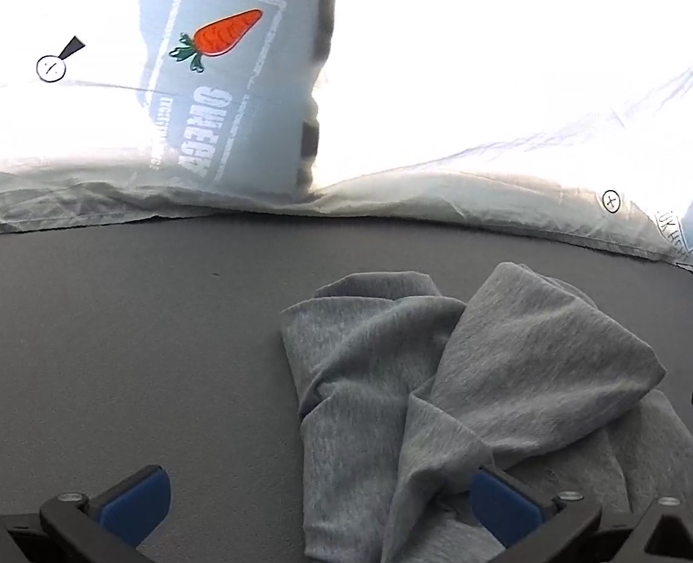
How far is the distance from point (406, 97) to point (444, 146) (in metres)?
0.063

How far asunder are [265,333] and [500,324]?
152 millimetres

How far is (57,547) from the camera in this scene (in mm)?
68

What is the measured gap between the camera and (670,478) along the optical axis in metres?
0.165

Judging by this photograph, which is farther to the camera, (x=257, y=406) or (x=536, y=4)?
(x=536, y=4)

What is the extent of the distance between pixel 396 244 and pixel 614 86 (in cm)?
28.3

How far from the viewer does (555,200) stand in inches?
18.64

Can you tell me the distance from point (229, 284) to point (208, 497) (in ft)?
0.546

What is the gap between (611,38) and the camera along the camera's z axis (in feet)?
1.093

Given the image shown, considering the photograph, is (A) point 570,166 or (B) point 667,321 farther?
(A) point 570,166

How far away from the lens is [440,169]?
424 millimetres

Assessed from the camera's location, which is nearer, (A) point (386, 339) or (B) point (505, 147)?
(A) point (386, 339)

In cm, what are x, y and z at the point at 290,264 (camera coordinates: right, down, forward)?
(-4.3, -1.4, 35.5)

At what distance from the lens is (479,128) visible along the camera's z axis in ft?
1.298

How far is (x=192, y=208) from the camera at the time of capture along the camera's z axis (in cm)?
39.3

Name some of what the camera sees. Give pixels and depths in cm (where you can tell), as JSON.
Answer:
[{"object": "dark counter", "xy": [107, 357], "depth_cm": 25.5}, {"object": "grey garment", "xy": [474, 399]}]

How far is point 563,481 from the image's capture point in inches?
6.29

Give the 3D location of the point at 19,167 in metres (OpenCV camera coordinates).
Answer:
(-0.319, -0.130, 0.363)
